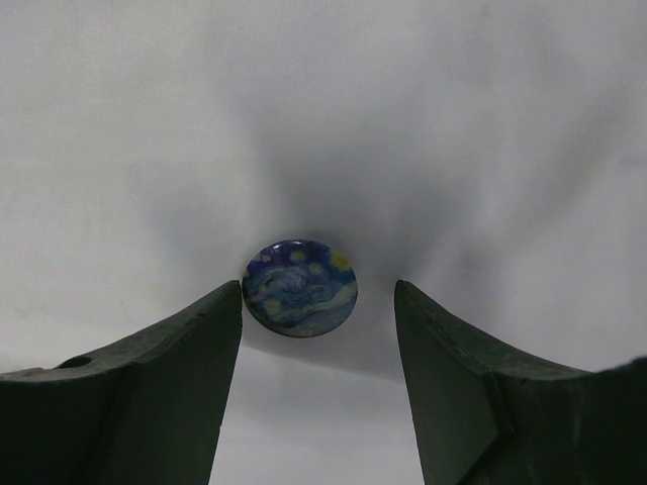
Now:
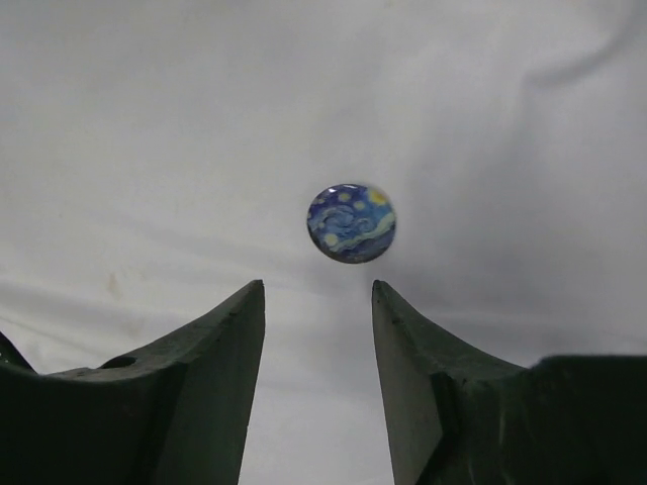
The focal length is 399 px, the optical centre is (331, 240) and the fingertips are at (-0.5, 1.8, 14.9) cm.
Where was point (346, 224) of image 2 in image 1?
[295, 290]
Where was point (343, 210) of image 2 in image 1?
[293, 273]
